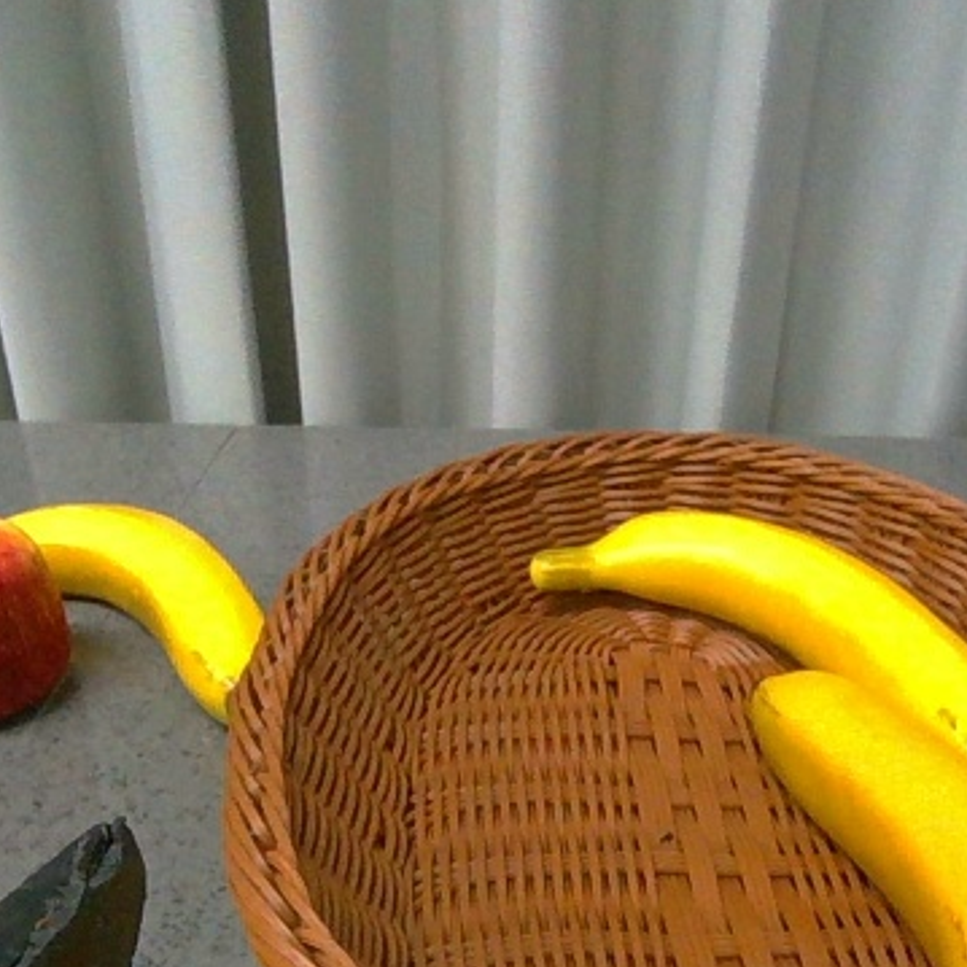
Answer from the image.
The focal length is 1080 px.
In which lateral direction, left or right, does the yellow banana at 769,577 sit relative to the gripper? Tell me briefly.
Right, I think.
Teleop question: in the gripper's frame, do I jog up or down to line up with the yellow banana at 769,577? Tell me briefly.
Shift down.
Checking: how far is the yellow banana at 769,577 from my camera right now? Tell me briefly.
It's about 38.3 centimetres away.
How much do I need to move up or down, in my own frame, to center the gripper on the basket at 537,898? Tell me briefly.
The basket is 14.6 centimetres down.
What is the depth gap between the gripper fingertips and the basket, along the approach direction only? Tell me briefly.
Around 13.7 centimetres to go.
